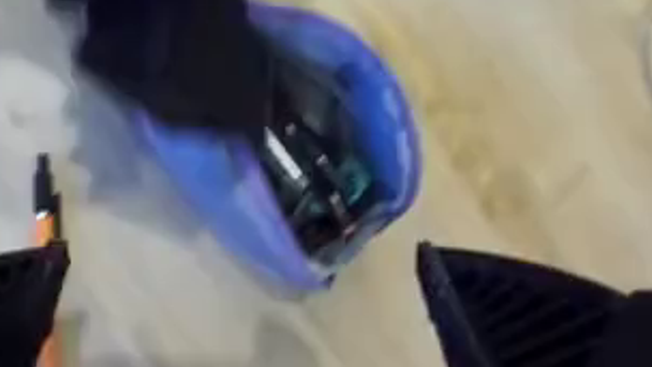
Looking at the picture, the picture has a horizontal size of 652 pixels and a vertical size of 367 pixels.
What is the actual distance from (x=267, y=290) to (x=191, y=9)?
256 millimetres

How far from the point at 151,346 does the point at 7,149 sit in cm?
13.6

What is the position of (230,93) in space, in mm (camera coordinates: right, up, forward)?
(-30, 29, 247)

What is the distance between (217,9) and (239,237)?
187 mm

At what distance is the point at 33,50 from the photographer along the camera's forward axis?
16.80 inches

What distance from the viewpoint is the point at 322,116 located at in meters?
0.447

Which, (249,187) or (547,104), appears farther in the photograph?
(547,104)

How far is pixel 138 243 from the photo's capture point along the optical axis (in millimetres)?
436

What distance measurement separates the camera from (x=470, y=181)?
517 mm

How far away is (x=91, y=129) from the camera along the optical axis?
0.433m

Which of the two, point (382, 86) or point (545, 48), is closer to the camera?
point (382, 86)

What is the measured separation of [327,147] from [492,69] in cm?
14.9

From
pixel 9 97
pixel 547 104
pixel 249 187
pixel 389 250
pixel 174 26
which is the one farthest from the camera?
pixel 547 104

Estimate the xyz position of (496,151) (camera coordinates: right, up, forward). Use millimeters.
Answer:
(109, 21, 527)

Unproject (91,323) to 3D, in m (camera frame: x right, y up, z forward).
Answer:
(-0.130, -0.077, 0.421)

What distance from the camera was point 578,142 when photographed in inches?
21.70

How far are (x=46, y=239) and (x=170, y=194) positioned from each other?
75mm

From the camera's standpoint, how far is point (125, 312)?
429mm

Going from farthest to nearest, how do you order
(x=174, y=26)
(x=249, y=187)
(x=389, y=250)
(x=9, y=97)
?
(x=389, y=250), (x=9, y=97), (x=249, y=187), (x=174, y=26)

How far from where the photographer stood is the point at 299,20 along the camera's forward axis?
1.277ft

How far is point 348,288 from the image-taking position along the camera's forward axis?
47.8cm

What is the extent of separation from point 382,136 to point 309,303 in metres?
0.118

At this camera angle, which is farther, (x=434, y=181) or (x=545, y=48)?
(x=545, y=48)
